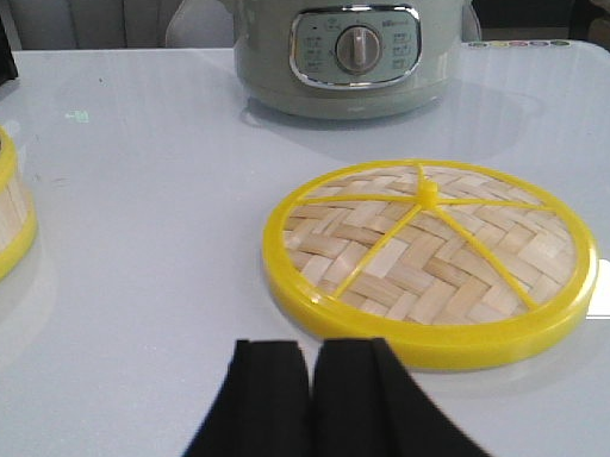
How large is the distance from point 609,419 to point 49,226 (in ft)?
1.288

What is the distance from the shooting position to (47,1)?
4.615ft

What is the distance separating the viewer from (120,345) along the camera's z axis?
34.2 centimetres

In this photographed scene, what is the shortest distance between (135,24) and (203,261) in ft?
3.939

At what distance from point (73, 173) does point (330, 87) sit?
24.6 cm

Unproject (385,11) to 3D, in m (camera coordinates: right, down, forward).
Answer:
(0.071, -0.192, 0.520)

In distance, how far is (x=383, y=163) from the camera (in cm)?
48.4

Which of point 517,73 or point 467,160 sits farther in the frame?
point 517,73

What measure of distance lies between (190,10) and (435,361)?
0.753m

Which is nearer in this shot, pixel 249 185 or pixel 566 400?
pixel 566 400

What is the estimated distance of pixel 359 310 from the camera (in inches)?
12.99

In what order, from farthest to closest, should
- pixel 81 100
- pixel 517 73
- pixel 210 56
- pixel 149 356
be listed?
pixel 210 56 > pixel 517 73 > pixel 81 100 > pixel 149 356

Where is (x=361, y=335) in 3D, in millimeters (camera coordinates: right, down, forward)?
(31, 58, 321)

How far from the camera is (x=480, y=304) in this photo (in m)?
0.329

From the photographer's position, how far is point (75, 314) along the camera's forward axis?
36.5cm

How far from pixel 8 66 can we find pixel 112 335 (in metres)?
0.529

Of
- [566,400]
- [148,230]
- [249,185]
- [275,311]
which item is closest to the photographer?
[566,400]

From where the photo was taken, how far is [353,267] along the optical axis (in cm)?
35.3

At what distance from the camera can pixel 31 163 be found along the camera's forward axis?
545 mm

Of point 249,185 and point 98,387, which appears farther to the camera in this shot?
point 249,185

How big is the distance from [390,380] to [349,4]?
477 millimetres

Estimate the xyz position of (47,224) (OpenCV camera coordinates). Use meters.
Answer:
(-0.198, -0.003, 0.454)

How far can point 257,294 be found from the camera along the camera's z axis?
378 mm
